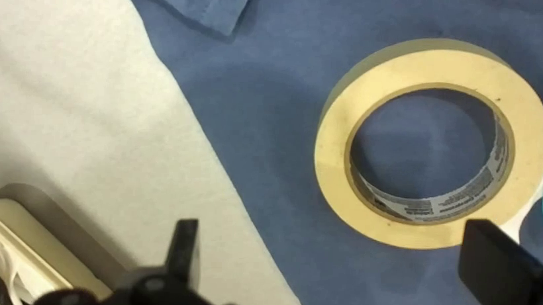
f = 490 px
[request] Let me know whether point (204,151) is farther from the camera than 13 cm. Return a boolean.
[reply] true
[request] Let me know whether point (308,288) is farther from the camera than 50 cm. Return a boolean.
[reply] false
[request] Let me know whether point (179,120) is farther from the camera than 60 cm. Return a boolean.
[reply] false
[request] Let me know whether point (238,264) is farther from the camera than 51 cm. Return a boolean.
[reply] false
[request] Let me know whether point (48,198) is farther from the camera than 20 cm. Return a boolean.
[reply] true
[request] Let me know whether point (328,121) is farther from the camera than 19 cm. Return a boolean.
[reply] true
